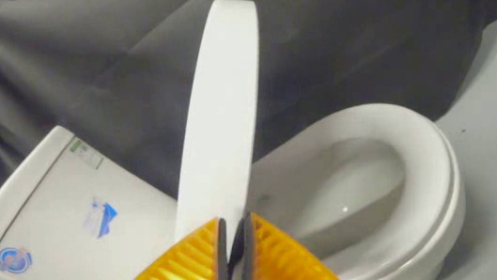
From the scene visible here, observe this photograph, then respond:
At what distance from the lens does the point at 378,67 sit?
2.283 ft

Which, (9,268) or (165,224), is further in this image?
(165,224)

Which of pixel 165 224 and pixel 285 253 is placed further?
pixel 165 224

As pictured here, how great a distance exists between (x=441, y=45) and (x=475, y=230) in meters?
0.536

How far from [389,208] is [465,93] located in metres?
0.636

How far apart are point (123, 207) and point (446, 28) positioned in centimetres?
87.3

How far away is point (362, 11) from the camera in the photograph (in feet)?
1.983

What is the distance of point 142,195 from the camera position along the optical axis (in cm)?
53.5

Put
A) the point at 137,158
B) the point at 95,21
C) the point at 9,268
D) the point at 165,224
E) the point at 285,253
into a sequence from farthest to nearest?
1. the point at 137,158
2. the point at 95,21
3. the point at 165,224
4. the point at 9,268
5. the point at 285,253

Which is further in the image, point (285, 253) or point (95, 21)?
point (95, 21)

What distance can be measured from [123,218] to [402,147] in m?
0.430

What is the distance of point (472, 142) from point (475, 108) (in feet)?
0.431

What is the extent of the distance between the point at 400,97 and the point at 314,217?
485 mm

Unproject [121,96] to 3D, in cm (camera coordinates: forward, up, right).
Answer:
(74.7, 12.5, -33.0)

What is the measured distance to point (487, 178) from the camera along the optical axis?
1.819ft

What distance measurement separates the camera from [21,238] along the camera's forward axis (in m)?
0.293

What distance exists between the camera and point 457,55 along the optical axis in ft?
2.260

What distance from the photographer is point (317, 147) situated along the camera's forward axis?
0.468m

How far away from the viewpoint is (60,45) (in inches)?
25.61

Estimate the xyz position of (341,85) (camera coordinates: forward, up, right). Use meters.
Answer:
(0.728, 0.148, 0.232)

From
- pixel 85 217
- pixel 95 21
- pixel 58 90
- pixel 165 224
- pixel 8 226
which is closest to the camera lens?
pixel 8 226

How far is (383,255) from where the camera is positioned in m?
0.287

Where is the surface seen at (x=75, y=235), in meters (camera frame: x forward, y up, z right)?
(0.367, -0.162, -0.238)
